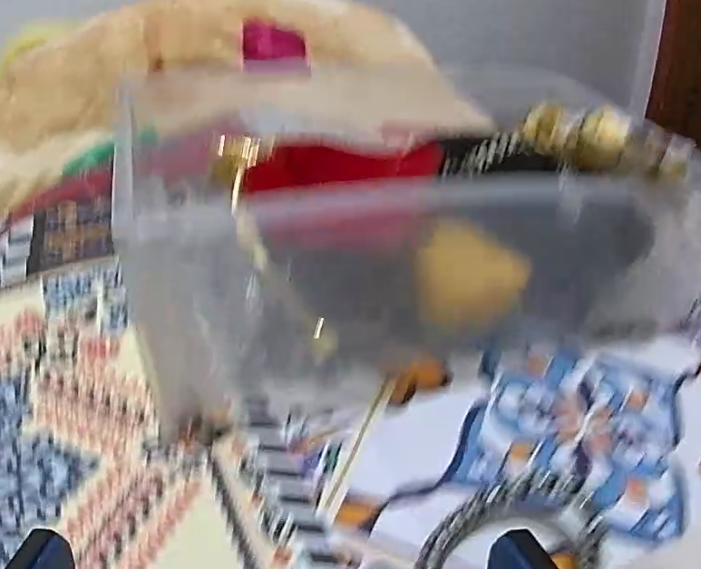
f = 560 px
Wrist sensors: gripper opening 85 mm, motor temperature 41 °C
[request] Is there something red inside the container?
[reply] Yes, there is
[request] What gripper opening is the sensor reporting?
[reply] 85 mm
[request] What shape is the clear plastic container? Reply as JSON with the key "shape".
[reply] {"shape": "rectangular"}
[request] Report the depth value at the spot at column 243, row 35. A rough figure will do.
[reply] 25 inches
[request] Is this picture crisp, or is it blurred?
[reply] Blurred
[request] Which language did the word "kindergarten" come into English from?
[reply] German
